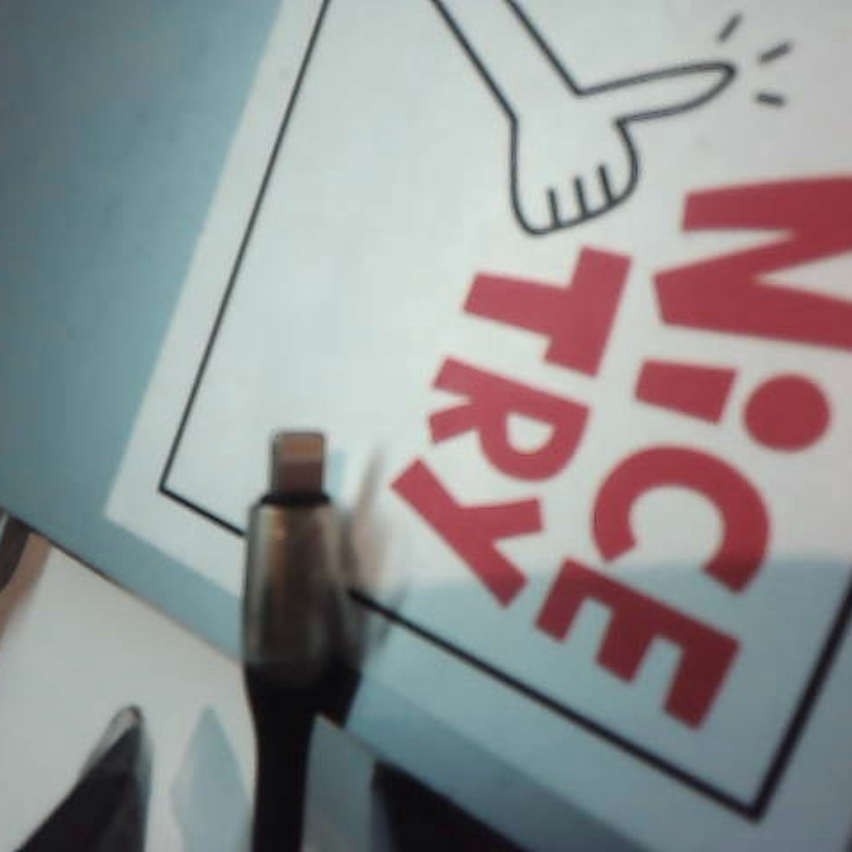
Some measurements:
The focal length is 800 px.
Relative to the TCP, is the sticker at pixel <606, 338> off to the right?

Yes

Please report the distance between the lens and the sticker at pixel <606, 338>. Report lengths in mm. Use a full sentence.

Measured from the camera, the sticker at pixel <606, 338> is 79 millimeters away.

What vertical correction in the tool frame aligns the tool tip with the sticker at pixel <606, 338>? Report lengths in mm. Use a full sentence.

The up/down offset of the sticker at pixel <606, 338> from the tool axis, in gripper coordinates, is 49 millimeters up.

